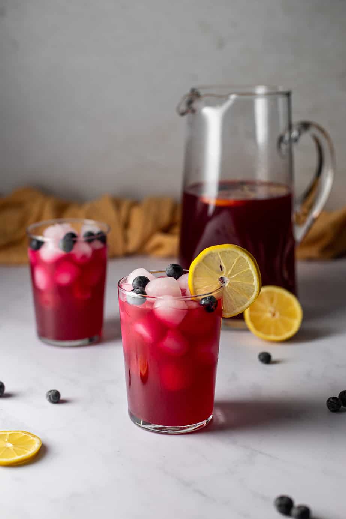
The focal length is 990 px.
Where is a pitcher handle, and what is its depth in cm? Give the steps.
Location: (318, 181)
Endpoints: (299, 242), (318, 125)
Apparent size = √((318 - 299)² + (242 - 125)²) = 119 px
Actual size ≈ 12.3 cm
Depth = focal length × actual size / apparent size = 990 × 12.3 / 119 = 102.3 cm
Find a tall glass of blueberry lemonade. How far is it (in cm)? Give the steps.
Location: (180, 334)
Endpoints: (145, 427), (212, 247)
Apparent size = √((212 - 145)² + (427 - 247)²) = 192 px
Actual size ≈ 14.5 cm
Depth = focal length × actual size / apparent size = 990 × 14.5 / 192 = 74.8 cm
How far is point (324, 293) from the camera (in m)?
1.072
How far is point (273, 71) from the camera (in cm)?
120.8
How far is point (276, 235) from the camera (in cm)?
95.2
